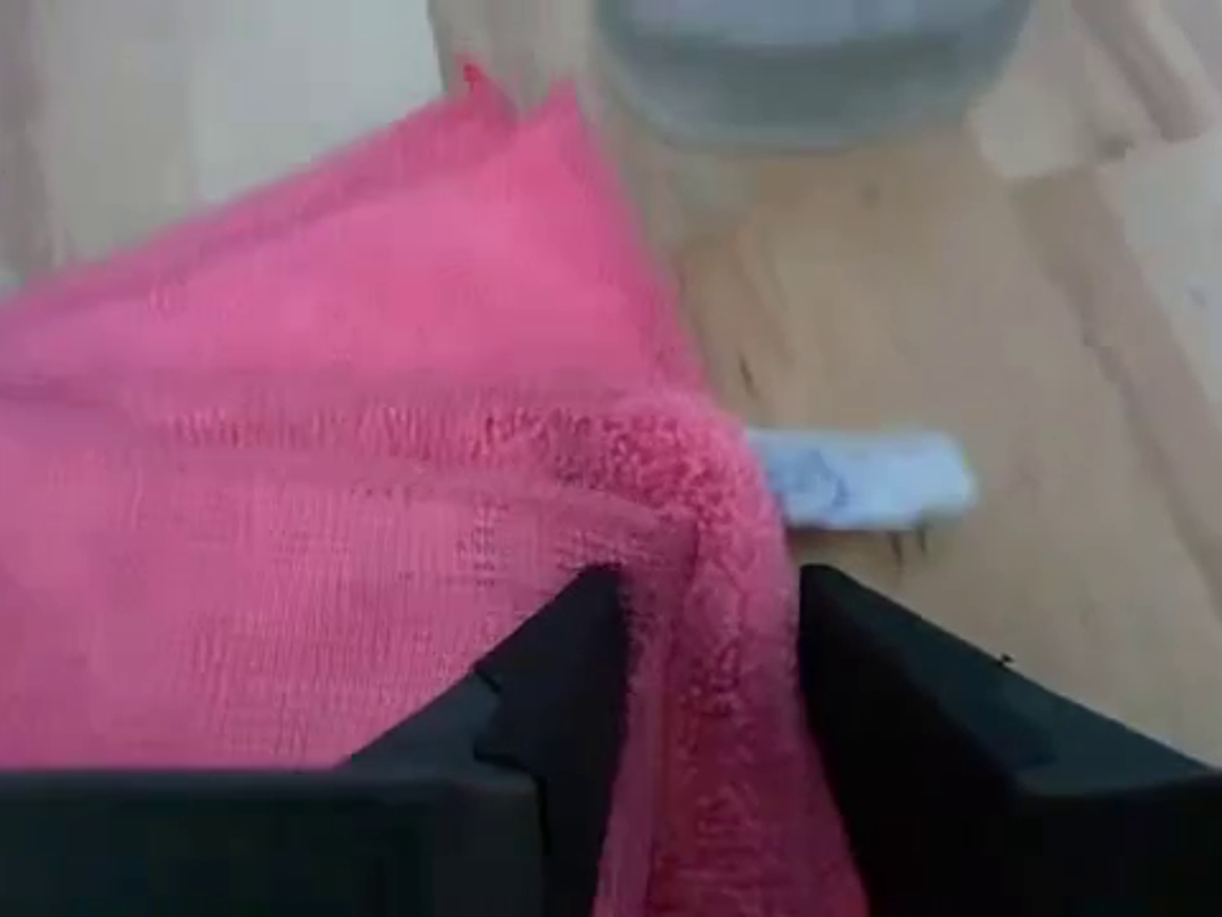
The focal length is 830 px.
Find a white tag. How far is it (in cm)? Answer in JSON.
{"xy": [854, 477], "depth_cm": 11.6}
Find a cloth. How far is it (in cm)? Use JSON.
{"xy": [207, 513], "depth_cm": 11.7}
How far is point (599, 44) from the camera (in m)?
0.15
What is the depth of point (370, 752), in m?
0.06
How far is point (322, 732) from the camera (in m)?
0.11
